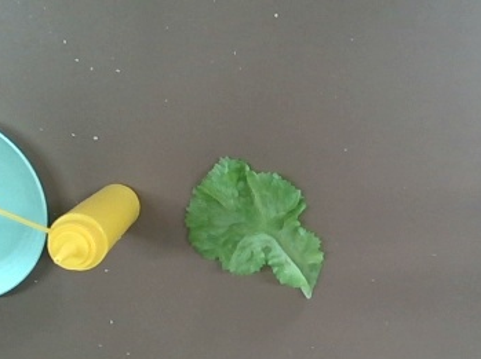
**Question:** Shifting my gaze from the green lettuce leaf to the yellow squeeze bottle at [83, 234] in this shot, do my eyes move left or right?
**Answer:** Left

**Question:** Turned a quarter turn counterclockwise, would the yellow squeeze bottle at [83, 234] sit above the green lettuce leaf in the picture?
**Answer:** No

